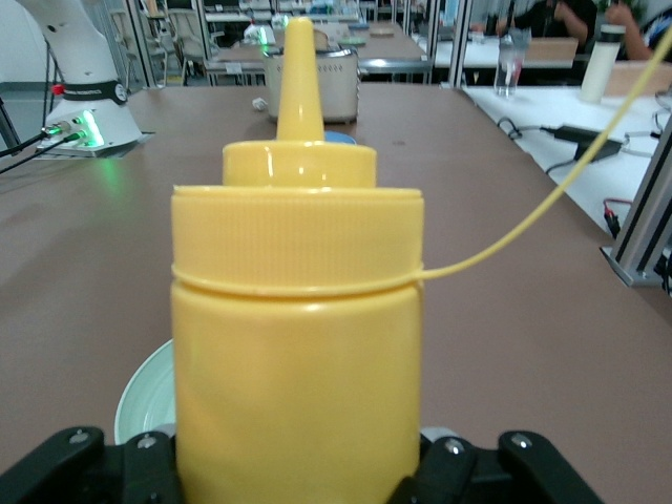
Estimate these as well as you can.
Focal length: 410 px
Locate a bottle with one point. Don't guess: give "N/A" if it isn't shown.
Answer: (298, 316)
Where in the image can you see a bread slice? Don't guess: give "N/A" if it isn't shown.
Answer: N/A
